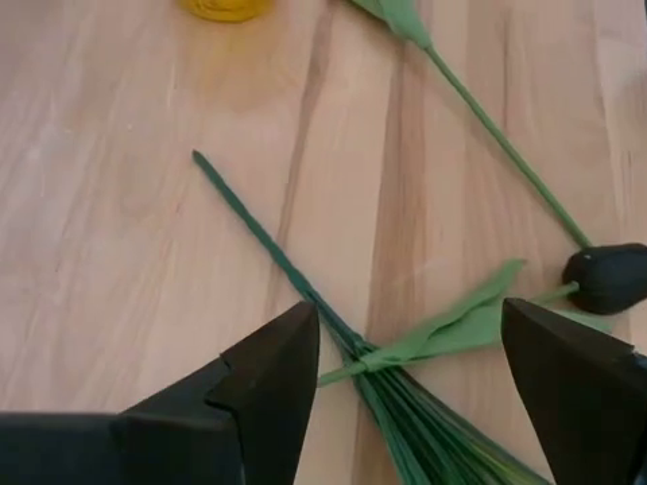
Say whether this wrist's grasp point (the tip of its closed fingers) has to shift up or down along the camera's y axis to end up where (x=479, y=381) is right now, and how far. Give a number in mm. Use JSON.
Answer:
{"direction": "down", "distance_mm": 46}

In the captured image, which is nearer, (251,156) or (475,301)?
(475,301)

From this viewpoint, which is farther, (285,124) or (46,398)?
(285,124)

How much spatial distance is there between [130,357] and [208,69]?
15.2 cm

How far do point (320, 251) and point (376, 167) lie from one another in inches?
2.23

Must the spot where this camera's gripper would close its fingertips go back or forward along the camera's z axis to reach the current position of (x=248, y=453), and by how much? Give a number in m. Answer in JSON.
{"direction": "back", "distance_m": 0.043}

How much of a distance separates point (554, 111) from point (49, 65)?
0.283 metres

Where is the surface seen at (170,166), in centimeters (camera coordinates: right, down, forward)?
(-7.4, -3.7, 22.1)

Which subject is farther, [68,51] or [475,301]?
[68,51]

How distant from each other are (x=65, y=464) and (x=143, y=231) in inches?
7.21

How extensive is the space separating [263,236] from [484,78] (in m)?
0.169

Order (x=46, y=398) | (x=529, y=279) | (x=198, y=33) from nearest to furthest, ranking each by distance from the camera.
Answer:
(x=46, y=398) < (x=529, y=279) < (x=198, y=33)

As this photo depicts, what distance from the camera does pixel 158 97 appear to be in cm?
23.4

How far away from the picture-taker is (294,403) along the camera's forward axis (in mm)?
87

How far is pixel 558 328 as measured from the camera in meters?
0.079

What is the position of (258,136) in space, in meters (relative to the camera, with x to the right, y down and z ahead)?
(-0.033, -0.055, 0.232)

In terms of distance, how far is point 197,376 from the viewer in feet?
0.224

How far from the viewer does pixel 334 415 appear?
189 millimetres

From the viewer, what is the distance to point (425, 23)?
0.892 ft

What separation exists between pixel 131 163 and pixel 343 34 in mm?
141

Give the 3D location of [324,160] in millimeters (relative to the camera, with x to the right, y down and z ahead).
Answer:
(1, -43, 231)

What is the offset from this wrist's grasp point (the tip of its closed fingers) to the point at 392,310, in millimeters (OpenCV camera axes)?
(12, 12, 99)

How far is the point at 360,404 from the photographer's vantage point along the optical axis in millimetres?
191

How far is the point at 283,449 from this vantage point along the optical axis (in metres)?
0.081

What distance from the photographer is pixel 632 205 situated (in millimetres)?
242

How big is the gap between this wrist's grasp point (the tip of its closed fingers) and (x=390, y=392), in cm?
8.9

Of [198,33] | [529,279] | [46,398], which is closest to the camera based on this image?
[46,398]
